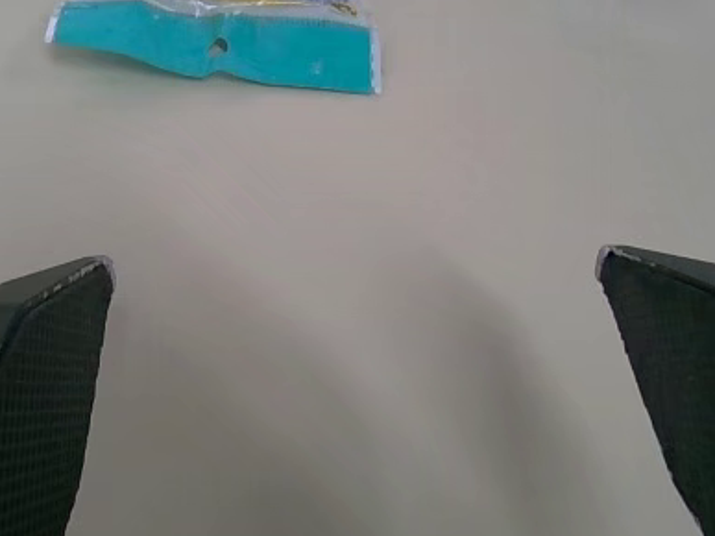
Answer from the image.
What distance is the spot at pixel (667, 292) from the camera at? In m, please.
0.09 metres
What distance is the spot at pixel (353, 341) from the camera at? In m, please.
0.13 metres
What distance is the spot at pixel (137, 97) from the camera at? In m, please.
0.15 metres
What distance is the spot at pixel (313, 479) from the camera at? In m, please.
0.11 metres
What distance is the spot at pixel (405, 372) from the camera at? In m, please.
0.13 metres
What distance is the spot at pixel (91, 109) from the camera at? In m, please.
0.14 metres
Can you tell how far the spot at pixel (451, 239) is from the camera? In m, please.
0.14 metres
